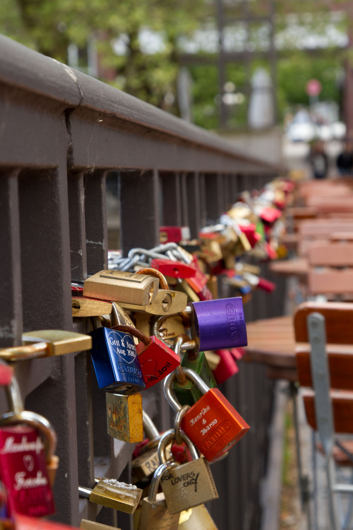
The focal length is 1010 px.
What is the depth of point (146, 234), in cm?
95.5
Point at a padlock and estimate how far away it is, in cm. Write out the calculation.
Location: (208, 419)
Opposite edges: (172, 373), (231, 446)
Size in pixels = sqrt((231 - 172)**2 + (446 - 373)**2) = 94 px
Actual size ~ 6.6 cm
Distance from the camera = focal length * actual size / size in pixels = 1010 * 6.6 / 94 = 70.9 cm
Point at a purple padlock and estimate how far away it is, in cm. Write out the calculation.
Location: (218, 324)
Opposite edges: (190, 322), (245, 326)
Size in pixels = sqrt((245 - 190)**2 + (326 - 322)**2) = 55 px
Actual size ~ 4.1 cm
Distance from the camera = focal length * actual size / size in pixels = 1010 * 4.1 / 55 = 75.3 cm
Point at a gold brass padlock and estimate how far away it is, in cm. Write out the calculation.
Location: (186, 479)
Opposite edges: (172, 429), (193, 507)
Size in pixels = sqrt((193 - 172)**2 + (507 - 429)**2) = 81 px
Actual size ~ 5.7 cm
Distance from the camera = focal length * actual size / size in pixels = 1010 * 5.7 / 81 = 71.1 cm
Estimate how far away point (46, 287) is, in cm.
64.0
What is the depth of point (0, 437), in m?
0.503
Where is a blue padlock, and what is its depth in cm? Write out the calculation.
Location: (115, 361)
Opposite edges: (100, 327), (131, 393)
Size in pixels = sqrt((131 - 100)**2 + (393 - 327)**2) = 73 px
Actual size ~ 4.9 cm
Distance from the camera = focal length * actual size / size in pixels = 1010 * 4.9 / 73 = 67.8 cm
